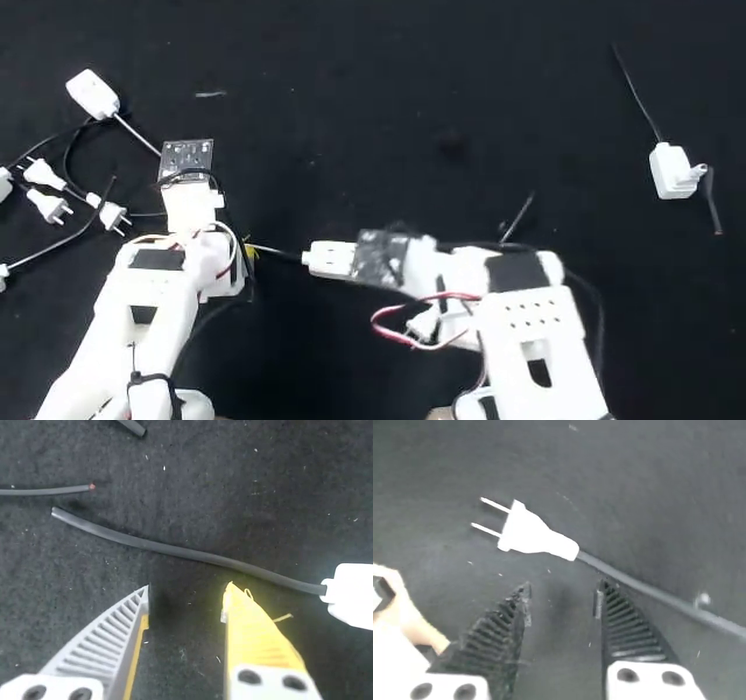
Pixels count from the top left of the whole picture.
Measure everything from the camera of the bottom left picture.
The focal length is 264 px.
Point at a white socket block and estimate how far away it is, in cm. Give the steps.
Pixel: (353, 600)
Opposite edges: (346, 563), (346, 623)
Span in pixels = 623 - 563 = 60 px
True span ≈ 2.9 cm
Depth = focal length * true span / span in pixels = 264 * 2.9 / 60 = 12.8 cm
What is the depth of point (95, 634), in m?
0.09
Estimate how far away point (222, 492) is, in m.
0.13
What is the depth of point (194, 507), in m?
0.13
